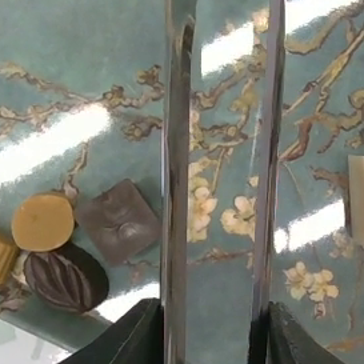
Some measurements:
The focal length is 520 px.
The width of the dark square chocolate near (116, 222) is 2.6 centimeters.
